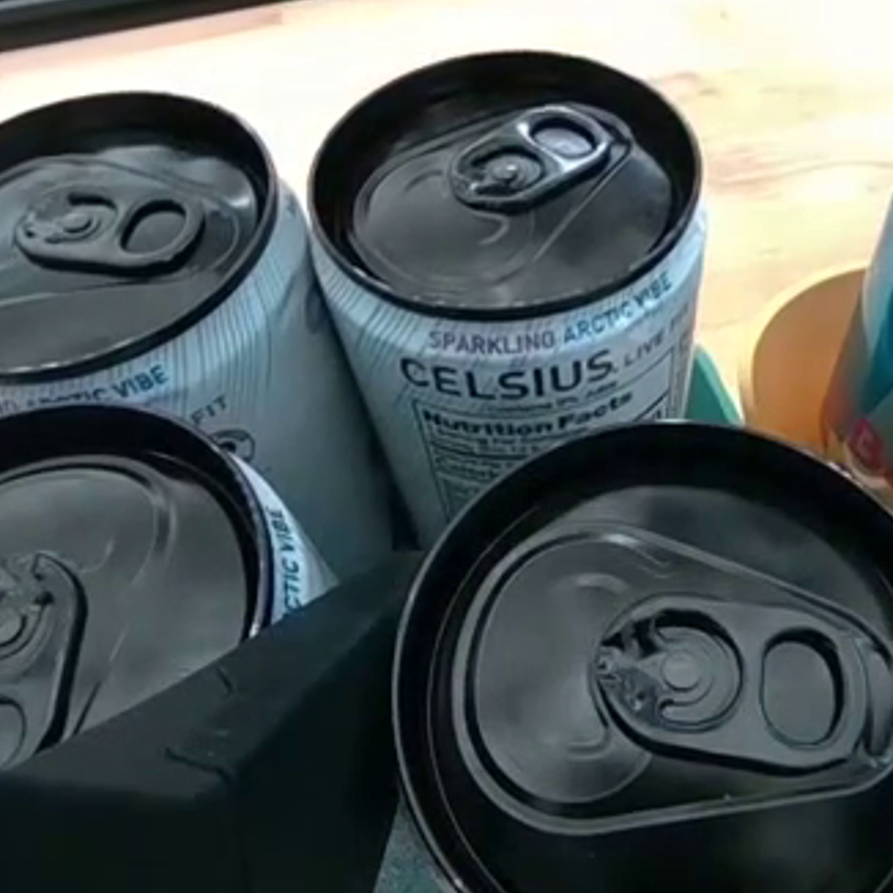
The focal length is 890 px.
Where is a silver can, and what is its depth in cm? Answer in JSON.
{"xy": [508, 215], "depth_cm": 11.8}
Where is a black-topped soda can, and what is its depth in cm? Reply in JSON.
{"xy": [691, 677], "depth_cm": 8.0}
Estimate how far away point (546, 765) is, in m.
0.08
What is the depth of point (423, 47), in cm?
40.4
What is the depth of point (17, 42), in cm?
41.1
